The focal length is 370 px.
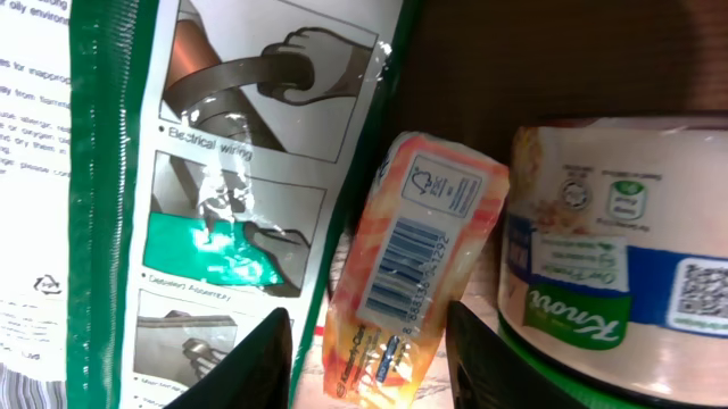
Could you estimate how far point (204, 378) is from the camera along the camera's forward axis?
6.2cm

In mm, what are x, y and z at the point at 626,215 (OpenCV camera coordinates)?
(55, 3, 76)

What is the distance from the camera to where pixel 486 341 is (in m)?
0.072

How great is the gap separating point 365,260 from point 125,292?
0.084 metres

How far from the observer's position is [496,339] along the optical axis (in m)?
0.073

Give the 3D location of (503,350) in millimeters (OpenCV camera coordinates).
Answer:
(26, 27, 68)

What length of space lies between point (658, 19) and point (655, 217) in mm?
89

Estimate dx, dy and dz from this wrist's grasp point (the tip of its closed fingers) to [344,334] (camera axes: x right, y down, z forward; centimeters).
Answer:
(-0.4, 0.2, 0.9)

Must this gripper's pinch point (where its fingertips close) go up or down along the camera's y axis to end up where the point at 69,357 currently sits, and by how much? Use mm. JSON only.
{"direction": "down", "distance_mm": 22}

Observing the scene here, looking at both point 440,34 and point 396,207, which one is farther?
point 440,34

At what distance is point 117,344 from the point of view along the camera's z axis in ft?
0.427

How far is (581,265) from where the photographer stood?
0.083 meters

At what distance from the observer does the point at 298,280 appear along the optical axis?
0.407 ft

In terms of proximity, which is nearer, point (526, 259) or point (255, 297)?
point (526, 259)

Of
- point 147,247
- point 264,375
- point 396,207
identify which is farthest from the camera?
point 147,247

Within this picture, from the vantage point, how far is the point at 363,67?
10.4 cm

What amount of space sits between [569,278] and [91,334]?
0.154 m

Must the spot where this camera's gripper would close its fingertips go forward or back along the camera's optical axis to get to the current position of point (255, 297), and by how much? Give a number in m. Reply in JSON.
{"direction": "forward", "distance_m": 0.028}

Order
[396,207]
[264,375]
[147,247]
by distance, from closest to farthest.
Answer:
[264,375] < [396,207] < [147,247]

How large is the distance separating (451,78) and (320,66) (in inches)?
2.06

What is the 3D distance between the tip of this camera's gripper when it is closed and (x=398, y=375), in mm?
19

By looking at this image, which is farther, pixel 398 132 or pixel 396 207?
pixel 398 132

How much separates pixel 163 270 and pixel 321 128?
68 millimetres

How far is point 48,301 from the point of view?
4.95 inches

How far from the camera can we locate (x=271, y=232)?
0.116 metres

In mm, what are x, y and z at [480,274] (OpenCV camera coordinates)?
(47, 28, 144)
